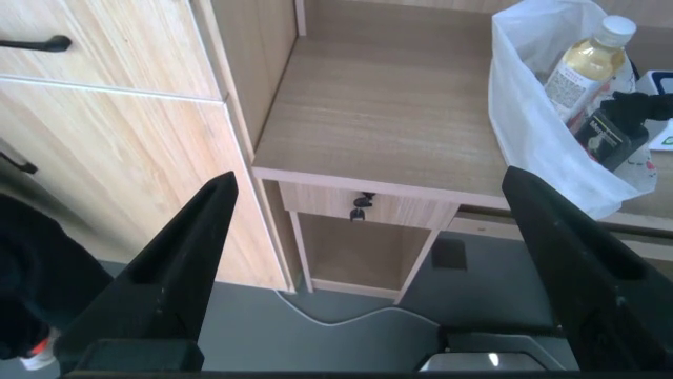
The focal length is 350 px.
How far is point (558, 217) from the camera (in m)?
0.10
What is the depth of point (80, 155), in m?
0.56
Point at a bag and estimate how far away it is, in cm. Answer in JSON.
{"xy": [538, 26], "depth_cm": 55.2}
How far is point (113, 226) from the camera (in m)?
0.79
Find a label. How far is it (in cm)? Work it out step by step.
Position in the image: (571, 90)
Edge pixels: (548, 80), (586, 105)
Apparent size = sqrt((586 - 548)**2 + (105 - 80)**2) = 45 px
Real size ~ 5.7 cm
Depth = focal length * real size / apparent size = 350 * 5.7 / 45 = 44.3 cm
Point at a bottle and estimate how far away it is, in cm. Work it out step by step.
Position in the image: (592, 61)
Edge pixels: (571, 46), (607, 80)
Apparent size = sqrt((607 - 571)**2 + (80 - 46)**2) = 50 px
Real size ~ 6.0 cm
Depth = focal length * real size / apparent size = 350 * 6.0 / 50 = 42.0 cm
